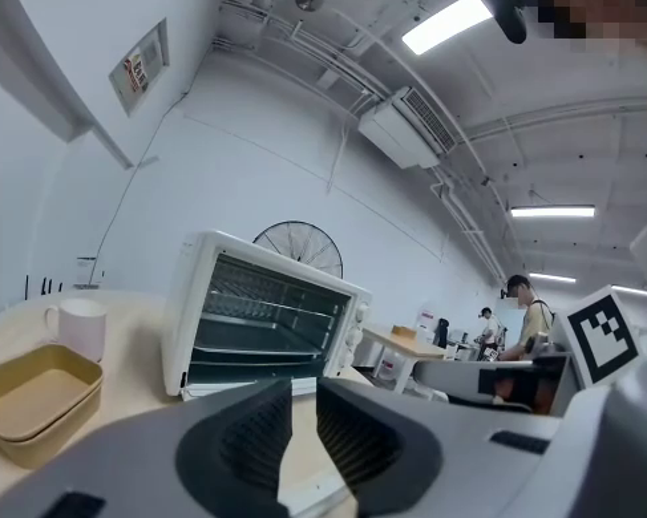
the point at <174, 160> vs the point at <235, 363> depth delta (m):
1.02
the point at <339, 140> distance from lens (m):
2.24
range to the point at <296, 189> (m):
1.97
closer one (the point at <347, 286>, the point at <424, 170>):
point at <347, 286>
